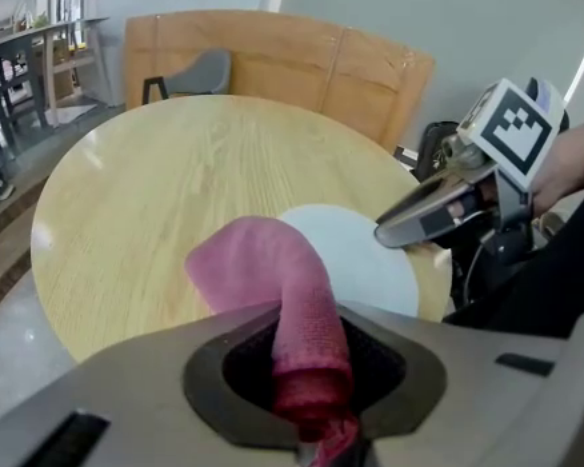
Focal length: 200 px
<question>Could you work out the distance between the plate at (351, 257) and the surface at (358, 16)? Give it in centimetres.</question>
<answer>Approximately 118.4 centimetres.</answer>
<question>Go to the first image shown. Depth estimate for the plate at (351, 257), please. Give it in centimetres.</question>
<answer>About 19.3 centimetres.</answer>
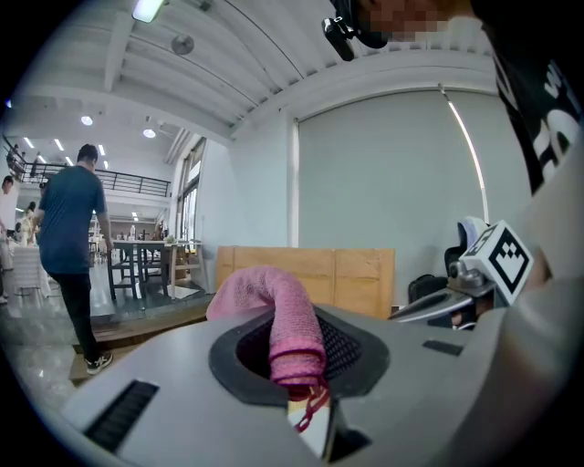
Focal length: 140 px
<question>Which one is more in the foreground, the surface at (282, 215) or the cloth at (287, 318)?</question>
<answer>The cloth at (287, 318), it seems.</answer>
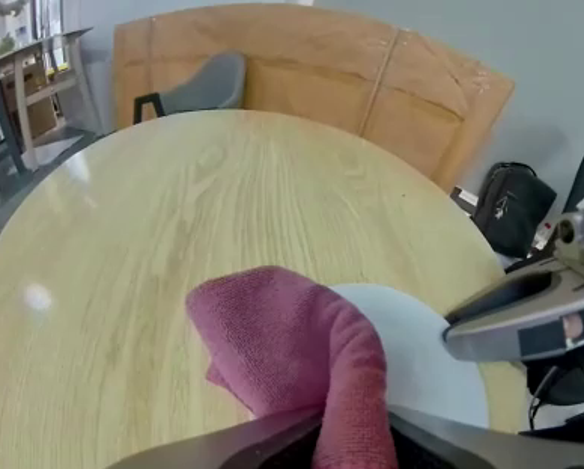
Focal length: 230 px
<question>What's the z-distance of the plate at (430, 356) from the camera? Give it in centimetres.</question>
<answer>Somewhere near 11.7 centimetres.</answer>
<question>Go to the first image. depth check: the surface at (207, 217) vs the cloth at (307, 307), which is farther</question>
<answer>The surface at (207, 217), by depth.</answer>
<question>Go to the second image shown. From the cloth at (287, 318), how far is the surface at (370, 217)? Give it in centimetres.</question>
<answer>Straight line: 118.0 centimetres.</answer>
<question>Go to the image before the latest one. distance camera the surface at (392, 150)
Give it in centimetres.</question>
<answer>I'd say 93.1 centimetres.</answer>
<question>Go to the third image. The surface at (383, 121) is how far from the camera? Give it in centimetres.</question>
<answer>Roughly 77.3 centimetres.</answer>
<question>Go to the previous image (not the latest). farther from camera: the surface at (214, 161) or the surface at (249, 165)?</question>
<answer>The surface at (214, 161) is the farther one.</answer>
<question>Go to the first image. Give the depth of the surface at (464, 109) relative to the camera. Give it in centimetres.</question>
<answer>I'd say 72.9 centimetres.</answer>
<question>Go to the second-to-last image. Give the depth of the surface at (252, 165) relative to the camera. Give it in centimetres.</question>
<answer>It's roughly 159.0 centimetres from the lens.</answer>
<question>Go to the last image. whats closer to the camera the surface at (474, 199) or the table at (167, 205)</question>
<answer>Looks like the table at (167, 205).</answer>
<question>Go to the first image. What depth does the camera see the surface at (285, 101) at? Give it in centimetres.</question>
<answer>About 86.4 centimetres.</answer>
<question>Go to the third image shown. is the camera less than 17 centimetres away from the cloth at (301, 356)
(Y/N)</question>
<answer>Y</answer>
